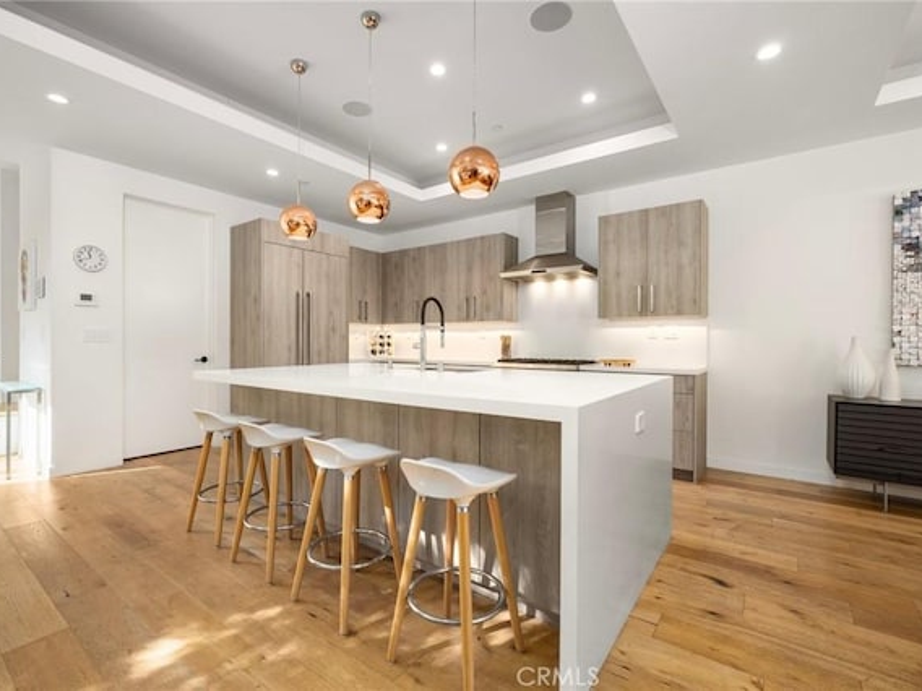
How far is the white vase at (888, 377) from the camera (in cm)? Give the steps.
Endpoints: (890, 347), (890, 401)
Real size ≈ 38.0 cm
Apparent size = 401 - 347 = 54 px
Focal length ≈ 450 px
Distance = focal length * real size / apparent size = 450 * 38.0 / 54 = 316.7 cm
